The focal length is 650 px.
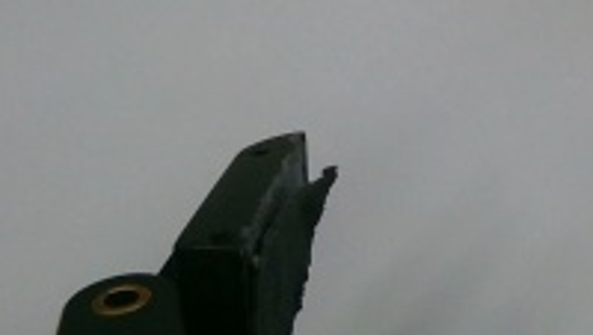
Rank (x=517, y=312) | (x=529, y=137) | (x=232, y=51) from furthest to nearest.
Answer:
1. (x=232, y=51)
2. (x=529, y=137)
3. (x=517, y=312)

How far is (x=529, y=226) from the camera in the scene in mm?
197

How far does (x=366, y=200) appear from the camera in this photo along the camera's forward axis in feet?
0.67

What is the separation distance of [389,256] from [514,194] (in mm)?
49

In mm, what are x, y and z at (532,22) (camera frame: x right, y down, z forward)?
(98, -60, 253)

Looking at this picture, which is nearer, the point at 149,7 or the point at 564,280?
the point at 564,280

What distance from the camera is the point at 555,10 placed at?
25.7 cm

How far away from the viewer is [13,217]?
20.3cm

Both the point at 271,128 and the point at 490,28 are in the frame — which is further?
the point at 490,28

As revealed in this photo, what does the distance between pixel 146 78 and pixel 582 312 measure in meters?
0.16

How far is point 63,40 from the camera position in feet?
0.81

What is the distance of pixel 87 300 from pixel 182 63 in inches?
6.89

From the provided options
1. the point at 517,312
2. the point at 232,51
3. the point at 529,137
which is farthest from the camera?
the point at 232,51

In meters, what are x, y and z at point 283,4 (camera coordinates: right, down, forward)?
(-0.004, -0.065, 0.258)

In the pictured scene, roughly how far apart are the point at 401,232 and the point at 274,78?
0.08 meters

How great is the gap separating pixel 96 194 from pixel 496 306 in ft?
0.41

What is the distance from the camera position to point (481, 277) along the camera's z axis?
7.38 inches

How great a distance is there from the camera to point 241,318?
2.90 inches

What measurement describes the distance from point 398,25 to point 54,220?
140 mm

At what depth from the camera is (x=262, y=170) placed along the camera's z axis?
91mm

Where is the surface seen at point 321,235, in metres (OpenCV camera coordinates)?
(0.008, 0.020, 0.197)

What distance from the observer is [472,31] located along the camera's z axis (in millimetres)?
250

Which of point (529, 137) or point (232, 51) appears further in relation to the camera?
point (232, 51)
